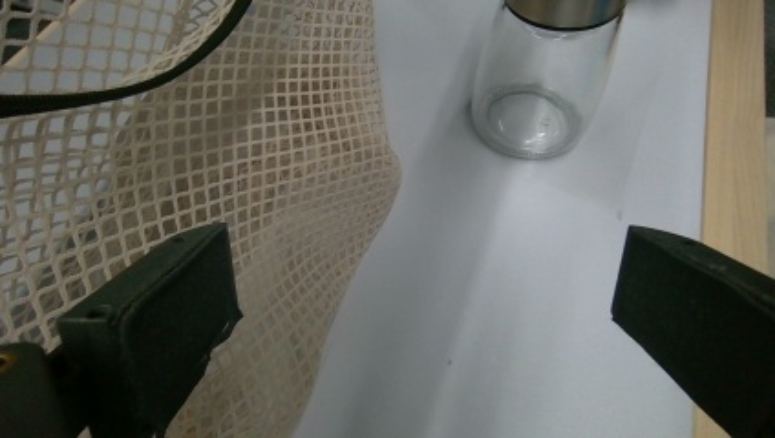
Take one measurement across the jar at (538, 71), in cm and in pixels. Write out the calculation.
True span ≈ 6.2 cm
Edges: (481, 57), (602, 87)
Span in pixels = √((602 - 481)² + (87 - 57)²) = 125 px
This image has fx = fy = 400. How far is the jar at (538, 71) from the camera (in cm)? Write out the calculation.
Distance from the camera = focal length · true span / span in pixels = 400 · 6.2 / 125 = 19.8 cm
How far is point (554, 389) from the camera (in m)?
0.168
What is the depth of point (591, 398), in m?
0.165
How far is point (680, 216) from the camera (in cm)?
20.0
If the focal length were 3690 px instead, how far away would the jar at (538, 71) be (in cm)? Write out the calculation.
Distance from the camera = focal length · true span / span in pixels = 3690 · 6.2 / 125 = 183.0 cm
